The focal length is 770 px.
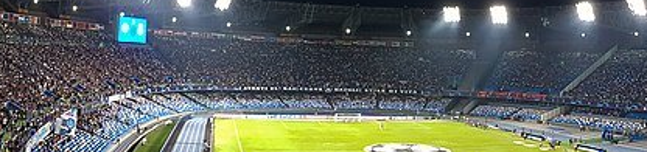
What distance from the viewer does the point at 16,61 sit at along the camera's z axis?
172ft

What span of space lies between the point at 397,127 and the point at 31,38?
32713 mm

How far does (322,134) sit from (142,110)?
15.1 metres

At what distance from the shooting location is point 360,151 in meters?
56.6

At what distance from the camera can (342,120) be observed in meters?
79.9

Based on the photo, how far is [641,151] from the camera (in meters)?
58.3

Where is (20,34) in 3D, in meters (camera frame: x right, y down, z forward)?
(-22.13, -2.94, 60.45)

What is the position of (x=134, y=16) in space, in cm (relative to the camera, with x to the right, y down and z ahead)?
(-1826, -577, 7905)

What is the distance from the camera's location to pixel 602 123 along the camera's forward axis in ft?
242

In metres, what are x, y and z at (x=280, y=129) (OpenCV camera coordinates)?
(-3.59, 4.79, 68.94)

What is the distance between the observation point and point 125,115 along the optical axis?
199 ft

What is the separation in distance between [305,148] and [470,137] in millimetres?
17007

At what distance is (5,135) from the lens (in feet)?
107

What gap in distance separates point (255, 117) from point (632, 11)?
3967 cm

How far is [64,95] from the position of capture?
51752mm

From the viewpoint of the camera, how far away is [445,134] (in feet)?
227
